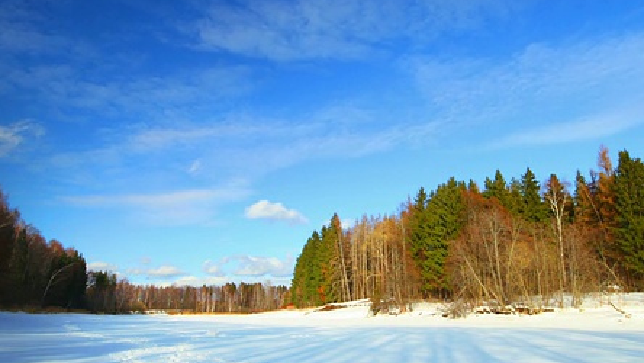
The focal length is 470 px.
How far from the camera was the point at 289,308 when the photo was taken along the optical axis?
72361mm

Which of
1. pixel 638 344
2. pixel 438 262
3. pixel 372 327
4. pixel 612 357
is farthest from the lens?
pixel 438 262

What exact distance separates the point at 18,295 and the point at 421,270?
127 feet

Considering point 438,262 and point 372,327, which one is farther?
point 438,262

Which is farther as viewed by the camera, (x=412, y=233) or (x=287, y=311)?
(x=287, y=311)

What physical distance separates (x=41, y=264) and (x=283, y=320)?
31.9 m

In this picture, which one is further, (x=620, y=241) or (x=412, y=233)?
(x=412, y=233)

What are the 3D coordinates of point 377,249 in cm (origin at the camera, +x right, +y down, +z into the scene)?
(672, 797, 5531)

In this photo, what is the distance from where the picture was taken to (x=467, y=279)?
3195cm

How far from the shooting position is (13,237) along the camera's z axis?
45.9m

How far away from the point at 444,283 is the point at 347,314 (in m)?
9.65

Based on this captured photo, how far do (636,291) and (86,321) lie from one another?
37707mm

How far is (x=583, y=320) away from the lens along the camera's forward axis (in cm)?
2228

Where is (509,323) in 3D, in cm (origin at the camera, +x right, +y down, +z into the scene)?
(971, 726, 2392)

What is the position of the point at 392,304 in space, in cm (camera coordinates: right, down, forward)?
(596, 1023, 3918)

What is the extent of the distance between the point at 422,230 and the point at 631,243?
1804 centimetres

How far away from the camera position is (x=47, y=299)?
56.7 metres

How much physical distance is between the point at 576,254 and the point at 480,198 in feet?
56.7

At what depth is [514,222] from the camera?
3242cm

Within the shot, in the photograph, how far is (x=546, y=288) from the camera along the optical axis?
96.8ft

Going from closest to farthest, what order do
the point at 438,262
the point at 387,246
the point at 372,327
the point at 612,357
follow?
the point at 612,357, the point at 372,327, the point at 438,262, the point at 387,246

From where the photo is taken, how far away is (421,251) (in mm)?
47524

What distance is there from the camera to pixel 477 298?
31.5 m
